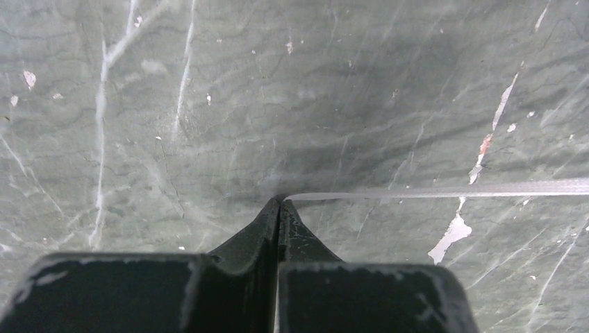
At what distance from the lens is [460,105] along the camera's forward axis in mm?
127

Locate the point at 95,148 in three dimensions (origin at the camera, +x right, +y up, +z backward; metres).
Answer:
(-0.088, 0.009, -0.131)

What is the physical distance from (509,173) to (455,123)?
0.044m

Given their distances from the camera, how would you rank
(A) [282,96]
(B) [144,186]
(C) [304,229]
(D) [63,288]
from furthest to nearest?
(B) [144,186] > (A) [282,96] > (C) [304,229] > (D) [63,288]

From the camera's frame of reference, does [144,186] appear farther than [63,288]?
Yes

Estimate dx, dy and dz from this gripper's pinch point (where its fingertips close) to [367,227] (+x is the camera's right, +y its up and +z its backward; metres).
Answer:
(0.046, -0.015, -0.013)

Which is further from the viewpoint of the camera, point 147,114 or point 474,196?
point 474,196

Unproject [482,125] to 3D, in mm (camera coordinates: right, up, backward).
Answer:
(84, 19, -133)

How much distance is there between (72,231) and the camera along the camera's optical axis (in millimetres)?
156

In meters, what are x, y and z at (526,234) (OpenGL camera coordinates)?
(0.134, -0.038, -0.171)

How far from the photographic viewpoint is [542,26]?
0.111m

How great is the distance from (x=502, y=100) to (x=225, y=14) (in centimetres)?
11.8

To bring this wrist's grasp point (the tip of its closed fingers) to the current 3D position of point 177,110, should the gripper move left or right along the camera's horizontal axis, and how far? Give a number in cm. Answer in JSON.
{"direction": "left", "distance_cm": 4.2}

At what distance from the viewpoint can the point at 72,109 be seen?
0.399 ft

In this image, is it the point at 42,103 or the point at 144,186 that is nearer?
the point at 42,103

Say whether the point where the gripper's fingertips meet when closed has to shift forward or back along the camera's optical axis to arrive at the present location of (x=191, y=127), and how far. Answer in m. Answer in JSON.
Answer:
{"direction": "back", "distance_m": 0.022}

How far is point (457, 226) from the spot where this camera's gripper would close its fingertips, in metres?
0.099

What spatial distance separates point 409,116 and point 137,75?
11.2 cm

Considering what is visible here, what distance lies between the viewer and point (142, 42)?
0.109 m

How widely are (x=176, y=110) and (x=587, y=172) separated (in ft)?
0.654

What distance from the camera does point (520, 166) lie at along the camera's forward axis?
0.476 ft

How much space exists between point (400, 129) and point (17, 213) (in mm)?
190

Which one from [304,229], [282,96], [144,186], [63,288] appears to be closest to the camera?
[63,288]

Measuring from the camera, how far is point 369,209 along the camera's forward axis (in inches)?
6.14

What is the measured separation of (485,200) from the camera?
0.156 metres

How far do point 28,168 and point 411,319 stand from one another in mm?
170

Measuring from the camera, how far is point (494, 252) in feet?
0.584
